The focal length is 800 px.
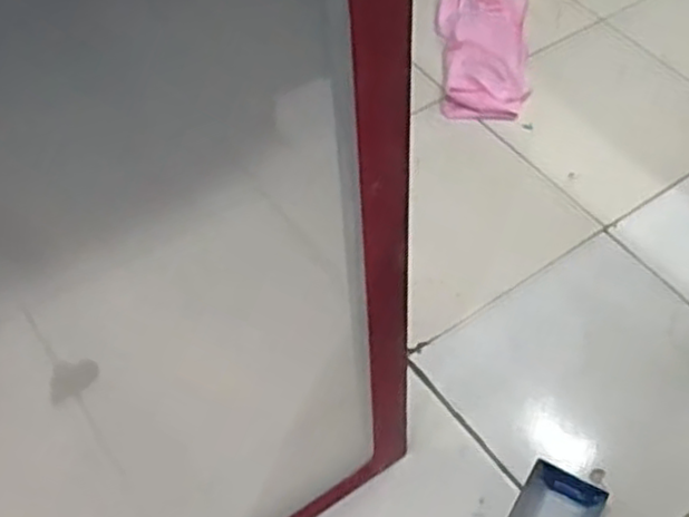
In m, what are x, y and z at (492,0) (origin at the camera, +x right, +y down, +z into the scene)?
(0.215, -0.372, 1.157)

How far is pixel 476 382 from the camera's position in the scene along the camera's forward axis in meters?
0.814

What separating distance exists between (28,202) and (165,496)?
0.349 metres

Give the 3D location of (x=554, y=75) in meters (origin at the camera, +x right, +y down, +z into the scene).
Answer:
(0.287, -0.249, 1.077)

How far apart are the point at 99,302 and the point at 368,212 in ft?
1.691

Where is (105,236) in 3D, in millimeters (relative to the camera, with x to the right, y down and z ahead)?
(-265, -23, 922)

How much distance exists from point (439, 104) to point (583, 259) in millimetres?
290

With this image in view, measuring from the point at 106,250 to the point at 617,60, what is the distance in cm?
72.1

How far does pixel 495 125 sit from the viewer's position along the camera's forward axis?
1.027m

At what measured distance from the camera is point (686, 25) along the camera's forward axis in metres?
1.141

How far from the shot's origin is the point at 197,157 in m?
0.936

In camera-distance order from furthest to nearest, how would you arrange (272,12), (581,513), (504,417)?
(272,12) > (504,417) > (581,513)

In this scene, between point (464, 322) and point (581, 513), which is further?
point (464, 322)

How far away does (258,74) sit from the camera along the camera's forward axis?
91.9cm

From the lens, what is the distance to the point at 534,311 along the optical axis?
2.831 ft

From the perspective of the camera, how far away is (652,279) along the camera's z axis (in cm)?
87.7

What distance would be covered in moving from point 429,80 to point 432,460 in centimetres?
55.1

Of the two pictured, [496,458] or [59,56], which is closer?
[496,458]

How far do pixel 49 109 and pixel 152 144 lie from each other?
109 millimetres

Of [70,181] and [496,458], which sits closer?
[496,458]

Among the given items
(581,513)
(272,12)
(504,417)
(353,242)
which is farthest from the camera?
(272,12)

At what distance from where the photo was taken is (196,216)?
0.945 m

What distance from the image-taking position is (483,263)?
35.03 inches
